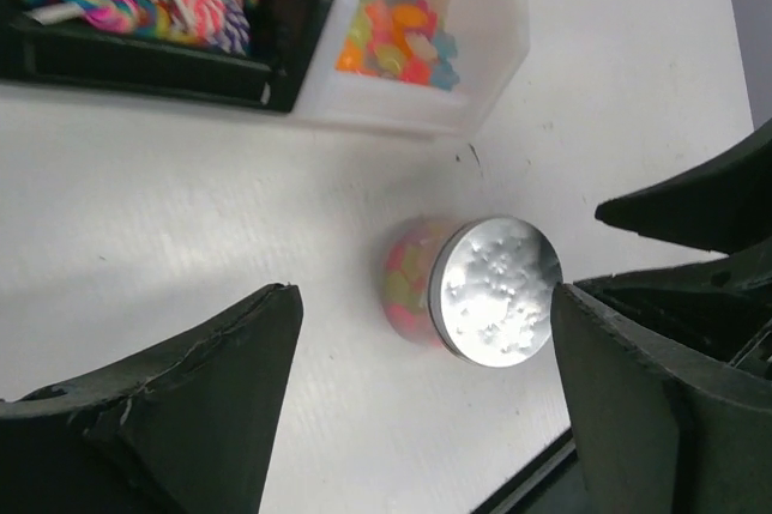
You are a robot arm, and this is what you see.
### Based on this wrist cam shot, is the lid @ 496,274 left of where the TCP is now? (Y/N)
N

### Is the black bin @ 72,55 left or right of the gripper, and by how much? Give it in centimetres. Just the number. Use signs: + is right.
-13.5

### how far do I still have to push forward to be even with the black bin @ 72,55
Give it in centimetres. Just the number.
9.5

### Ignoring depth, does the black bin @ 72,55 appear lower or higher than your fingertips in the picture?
higher

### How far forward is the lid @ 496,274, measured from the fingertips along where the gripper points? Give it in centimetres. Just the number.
8.5

